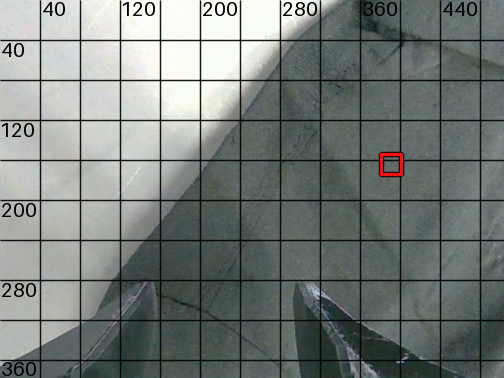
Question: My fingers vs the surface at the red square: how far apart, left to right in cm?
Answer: 6.4 cm to the right.

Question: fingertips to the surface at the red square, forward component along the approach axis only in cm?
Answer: 5.3 cm.

